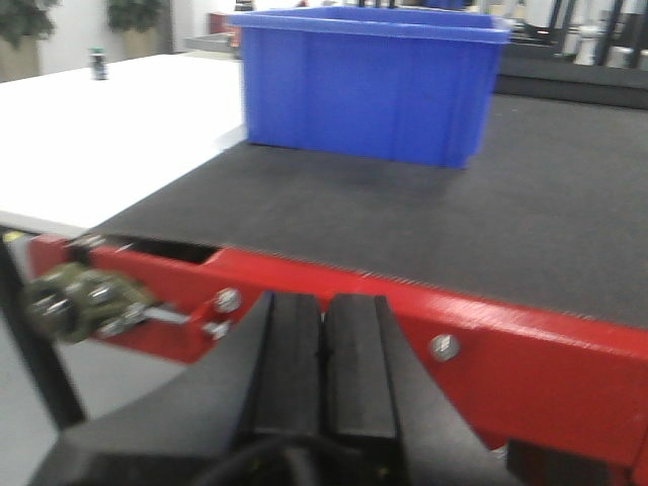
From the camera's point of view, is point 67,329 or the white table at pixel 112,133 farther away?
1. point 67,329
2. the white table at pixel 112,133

2.

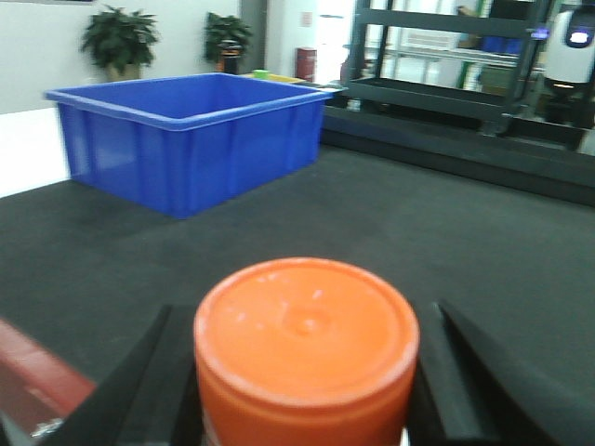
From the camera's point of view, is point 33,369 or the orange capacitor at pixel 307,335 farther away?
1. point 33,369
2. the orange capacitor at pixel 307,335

1.

